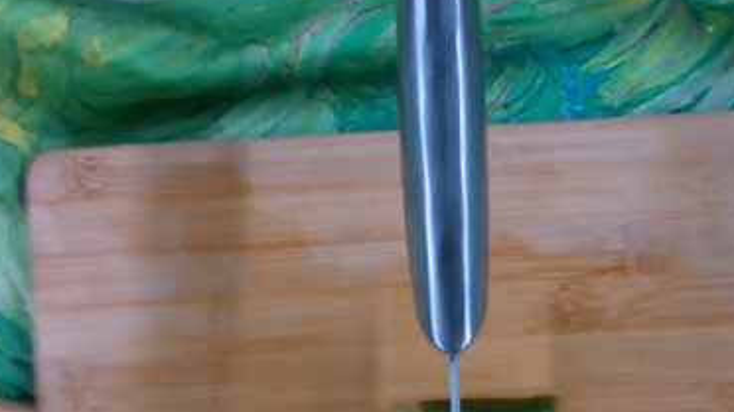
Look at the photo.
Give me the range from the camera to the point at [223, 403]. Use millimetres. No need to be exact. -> 333
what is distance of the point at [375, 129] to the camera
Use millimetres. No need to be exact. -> 343
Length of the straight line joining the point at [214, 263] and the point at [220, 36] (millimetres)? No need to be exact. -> 82
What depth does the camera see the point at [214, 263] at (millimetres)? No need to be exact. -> 335
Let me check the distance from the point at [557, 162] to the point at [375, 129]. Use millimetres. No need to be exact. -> 71
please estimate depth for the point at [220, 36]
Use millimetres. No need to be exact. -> 331
